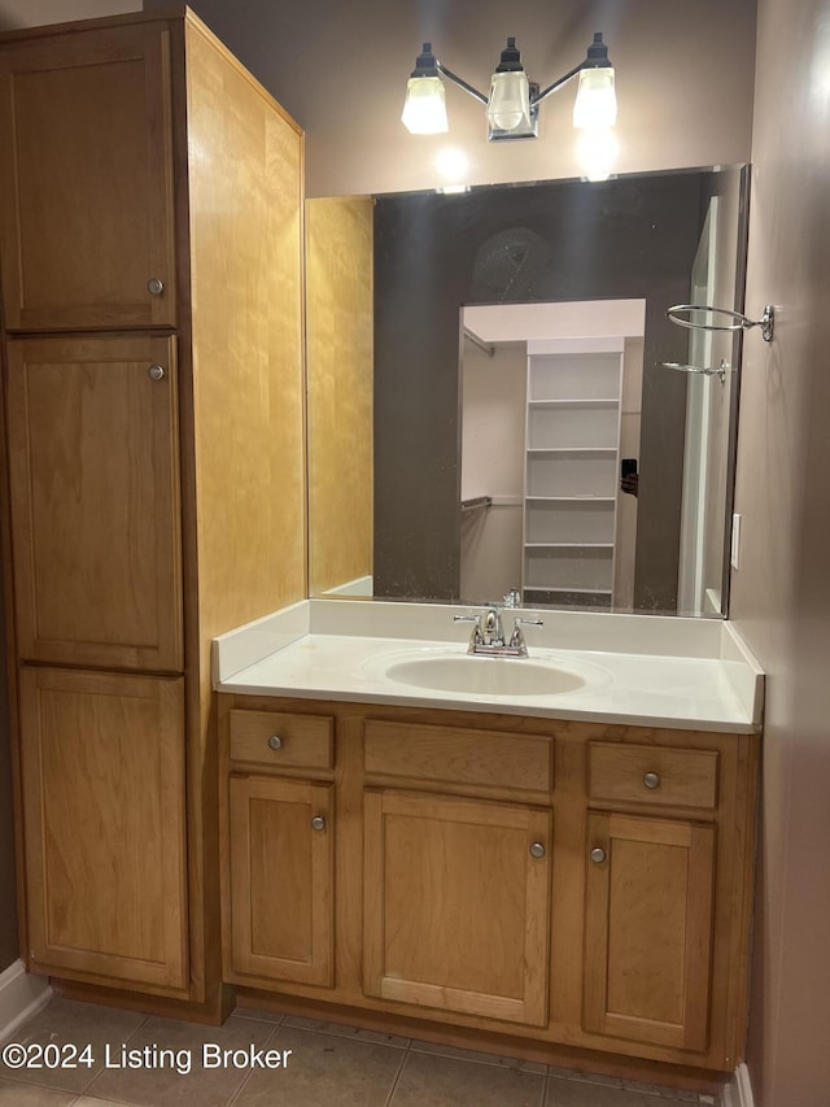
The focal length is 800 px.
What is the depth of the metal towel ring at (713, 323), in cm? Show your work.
Edges: (665, 316), (775, 319)
Real size ≈ 21.7 cm
Size in the image = √((775 - 665)² + (319 - 316)²) = 110 px
Depth = focal length · real size / size in the image = 800 · 21.7 / 110 = 157.8 cm
